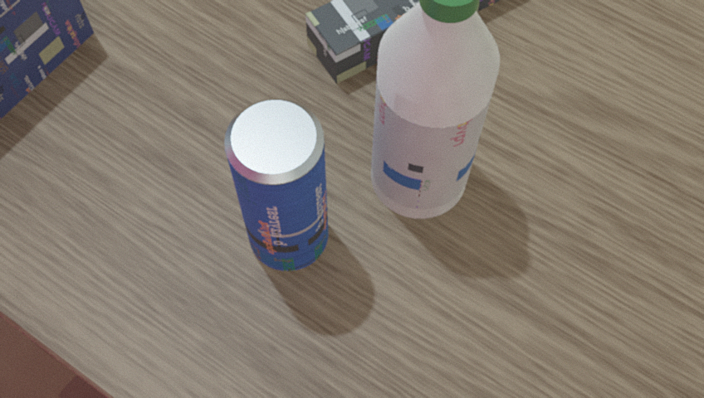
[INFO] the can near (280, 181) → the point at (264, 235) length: 7.4 cm.
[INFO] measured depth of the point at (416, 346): 52.9 cm.
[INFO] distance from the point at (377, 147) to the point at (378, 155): 0.8 cm.
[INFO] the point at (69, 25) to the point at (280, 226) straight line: 24.9 cm.
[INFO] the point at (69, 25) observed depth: 60.4 cm.
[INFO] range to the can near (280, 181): 43.2 cm.
